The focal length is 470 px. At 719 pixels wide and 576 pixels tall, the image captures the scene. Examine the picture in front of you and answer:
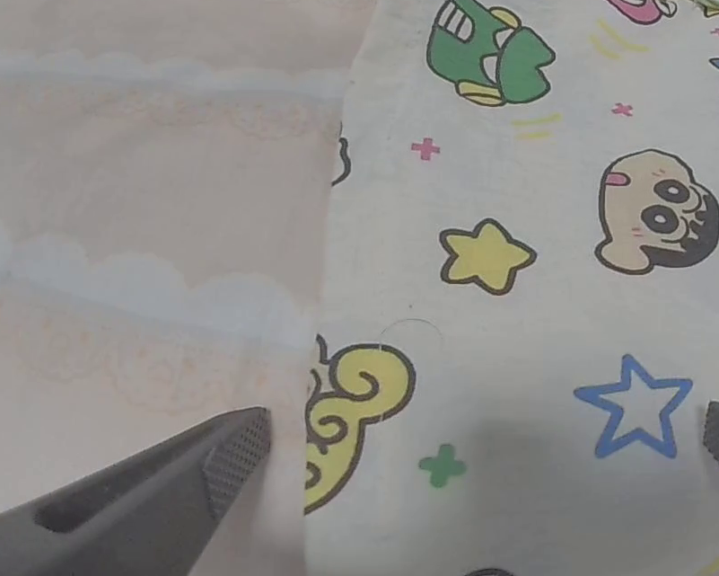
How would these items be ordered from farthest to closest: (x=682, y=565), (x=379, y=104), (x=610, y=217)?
(x=379, y=104) → (x=610, y=217) → (x=682, y=565)

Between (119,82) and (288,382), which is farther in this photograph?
(119,82)

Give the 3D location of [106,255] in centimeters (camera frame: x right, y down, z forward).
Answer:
(-6.7, -0.6, 12.1)

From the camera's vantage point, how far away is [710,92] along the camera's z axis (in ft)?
0.41

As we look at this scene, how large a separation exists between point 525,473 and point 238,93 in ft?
0.45

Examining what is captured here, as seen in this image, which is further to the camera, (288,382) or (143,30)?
(143,30)

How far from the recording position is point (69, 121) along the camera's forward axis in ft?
0.47

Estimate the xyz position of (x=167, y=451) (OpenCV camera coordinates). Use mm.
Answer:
(-34, 29, 82)

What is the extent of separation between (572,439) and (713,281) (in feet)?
0.19

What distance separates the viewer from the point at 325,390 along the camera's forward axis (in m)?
0.10

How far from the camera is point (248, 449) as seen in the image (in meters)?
0.09

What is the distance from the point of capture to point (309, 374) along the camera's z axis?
105 millimetres

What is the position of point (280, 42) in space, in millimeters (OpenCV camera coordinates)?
(-32, -86, 156)

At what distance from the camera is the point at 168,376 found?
10.7cm

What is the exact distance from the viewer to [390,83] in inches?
5.21

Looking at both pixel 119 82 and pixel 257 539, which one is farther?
pixel 119 82

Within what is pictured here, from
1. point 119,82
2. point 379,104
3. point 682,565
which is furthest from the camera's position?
point 119,82

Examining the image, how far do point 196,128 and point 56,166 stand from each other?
4.6 centimetres

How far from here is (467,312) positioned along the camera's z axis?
0.11 meters

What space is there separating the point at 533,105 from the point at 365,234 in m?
0.06

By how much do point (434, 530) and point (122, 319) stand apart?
84 mm

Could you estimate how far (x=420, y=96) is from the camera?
12.8 centimetres

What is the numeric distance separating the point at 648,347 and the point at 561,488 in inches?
1.53
